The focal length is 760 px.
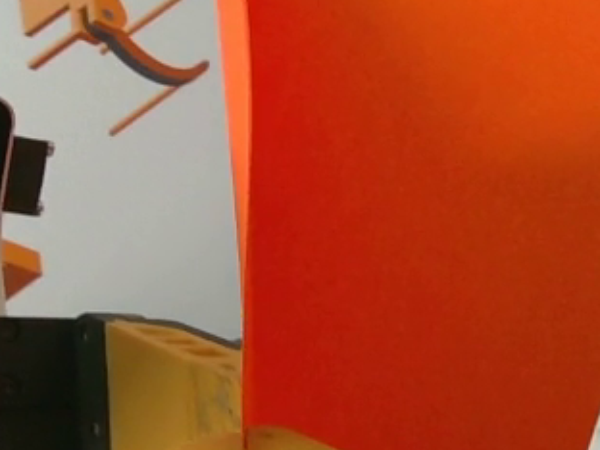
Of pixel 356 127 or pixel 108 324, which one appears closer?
pixel 356 127

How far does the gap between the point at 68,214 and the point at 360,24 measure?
56.1cm

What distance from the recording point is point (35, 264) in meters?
0.63

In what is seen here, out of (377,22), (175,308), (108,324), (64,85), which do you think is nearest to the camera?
(377,22)

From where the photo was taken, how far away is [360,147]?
106mm

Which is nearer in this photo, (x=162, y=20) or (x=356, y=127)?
(x=356, y=127)

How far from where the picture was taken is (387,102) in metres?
0.10

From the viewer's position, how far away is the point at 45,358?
202mm

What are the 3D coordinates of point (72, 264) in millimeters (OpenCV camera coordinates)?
(-195, 34, 636)

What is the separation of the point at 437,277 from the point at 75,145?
547 mm

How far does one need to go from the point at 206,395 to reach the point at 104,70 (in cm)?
49.5

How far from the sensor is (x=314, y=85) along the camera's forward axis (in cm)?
10.3

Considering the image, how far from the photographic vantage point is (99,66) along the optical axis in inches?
23.84

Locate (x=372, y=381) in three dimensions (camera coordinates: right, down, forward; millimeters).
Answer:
(10, 23, 115)

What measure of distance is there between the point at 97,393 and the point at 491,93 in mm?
136

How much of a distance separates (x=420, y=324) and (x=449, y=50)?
0.130 ft

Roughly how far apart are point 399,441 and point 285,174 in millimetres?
46

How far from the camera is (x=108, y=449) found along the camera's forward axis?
19.1cm

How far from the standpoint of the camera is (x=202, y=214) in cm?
65.9

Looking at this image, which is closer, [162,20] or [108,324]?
[108,324]

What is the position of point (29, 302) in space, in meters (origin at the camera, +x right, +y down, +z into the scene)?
(-0.230, 0.066, 0.633)

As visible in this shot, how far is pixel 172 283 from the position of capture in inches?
26.20

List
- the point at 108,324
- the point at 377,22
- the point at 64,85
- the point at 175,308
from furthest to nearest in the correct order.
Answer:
the point at 175,308
the point at 64,85
the point at 108,324
the point at 377,22
